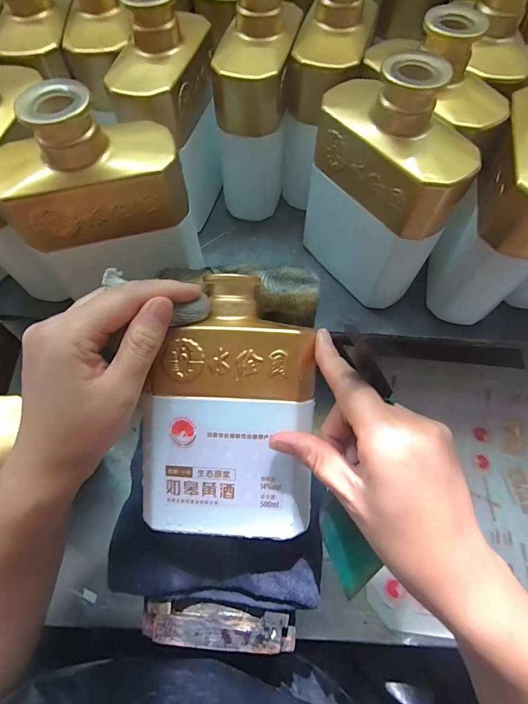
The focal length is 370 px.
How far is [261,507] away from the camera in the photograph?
23.3 centimetres

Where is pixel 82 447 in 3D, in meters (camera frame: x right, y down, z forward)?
(-0.096, 0.051, 0.195)

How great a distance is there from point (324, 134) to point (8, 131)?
0.207m

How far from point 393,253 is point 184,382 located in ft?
0.569

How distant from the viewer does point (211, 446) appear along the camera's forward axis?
23.2 centimetres

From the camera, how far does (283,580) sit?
255 millimetres

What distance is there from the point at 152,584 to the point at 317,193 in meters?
0.324

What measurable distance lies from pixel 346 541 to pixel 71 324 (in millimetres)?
197

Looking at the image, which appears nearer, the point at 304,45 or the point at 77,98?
the point at 77,98

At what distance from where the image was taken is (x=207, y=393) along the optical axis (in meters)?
0.230

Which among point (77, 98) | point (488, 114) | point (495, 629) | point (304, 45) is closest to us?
point (495, 629)

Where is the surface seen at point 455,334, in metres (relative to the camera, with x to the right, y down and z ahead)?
(0.169, -0.015, 0.324)

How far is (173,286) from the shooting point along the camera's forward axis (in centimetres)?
21.2

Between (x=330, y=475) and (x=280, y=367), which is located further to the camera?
(x=280, y=367)

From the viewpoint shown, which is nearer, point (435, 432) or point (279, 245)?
point (435, 432)

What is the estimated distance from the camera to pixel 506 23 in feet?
0.862

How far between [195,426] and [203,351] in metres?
0.048

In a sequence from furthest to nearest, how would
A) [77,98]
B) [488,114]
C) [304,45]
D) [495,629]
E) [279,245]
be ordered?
1. [279,245]
2. [304,45]
3. [488,114]
4. [77,98]
5. [495,629]

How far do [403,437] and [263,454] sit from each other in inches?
3.51

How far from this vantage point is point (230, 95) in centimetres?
27.8

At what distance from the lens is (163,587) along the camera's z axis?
26.2 cm

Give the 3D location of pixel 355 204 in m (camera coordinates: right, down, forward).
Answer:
(0.066, -0.106, 0.264)

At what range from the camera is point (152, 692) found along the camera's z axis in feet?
0.748
